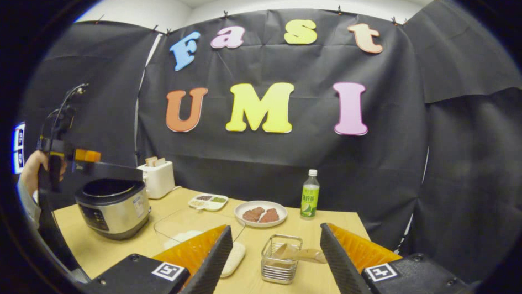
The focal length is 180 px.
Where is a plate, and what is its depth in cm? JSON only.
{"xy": [251, 204], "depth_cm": 70.8}
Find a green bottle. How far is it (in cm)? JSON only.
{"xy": [310, 187], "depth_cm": 62.0}
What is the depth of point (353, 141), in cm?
79.3
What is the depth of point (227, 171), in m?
0.914
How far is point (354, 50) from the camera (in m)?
0.727
